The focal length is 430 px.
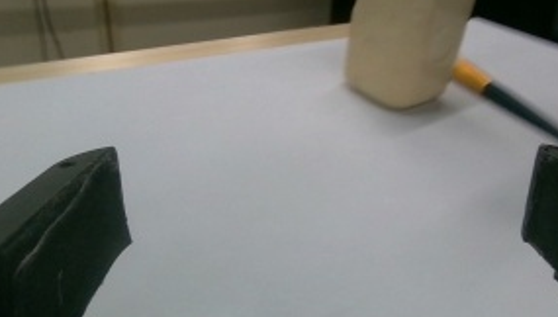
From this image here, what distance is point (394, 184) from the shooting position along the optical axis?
0.295 m

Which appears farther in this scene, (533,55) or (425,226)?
(533,55)

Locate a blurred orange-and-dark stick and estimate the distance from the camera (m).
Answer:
(508, 96), 0.404 m

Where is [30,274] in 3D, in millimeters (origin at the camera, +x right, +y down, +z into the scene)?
(-36, 17, 63)

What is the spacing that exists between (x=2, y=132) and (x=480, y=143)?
37.0 centimetres

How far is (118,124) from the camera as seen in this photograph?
0.327 m

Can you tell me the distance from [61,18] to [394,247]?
1.423 metres

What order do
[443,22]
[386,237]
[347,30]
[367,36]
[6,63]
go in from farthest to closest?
[6,63]
[347,30]
[367,36]
[443,22]
[386,237]

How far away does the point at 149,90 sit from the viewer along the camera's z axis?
37.7 centimetres

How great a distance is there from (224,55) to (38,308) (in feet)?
1.345

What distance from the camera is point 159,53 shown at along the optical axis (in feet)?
1.661

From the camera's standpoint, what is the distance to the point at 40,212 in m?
0.067

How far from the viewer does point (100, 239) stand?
3.26 inches

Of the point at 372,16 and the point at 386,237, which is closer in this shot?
the point at 386,237

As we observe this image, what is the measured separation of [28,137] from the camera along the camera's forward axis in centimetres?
30.3

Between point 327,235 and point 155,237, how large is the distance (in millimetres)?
98

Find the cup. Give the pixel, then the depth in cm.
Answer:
(408,38), 34.2 cm

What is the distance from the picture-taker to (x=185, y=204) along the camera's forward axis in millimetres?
262

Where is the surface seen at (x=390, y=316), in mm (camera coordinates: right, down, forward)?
(55, 77, 211)
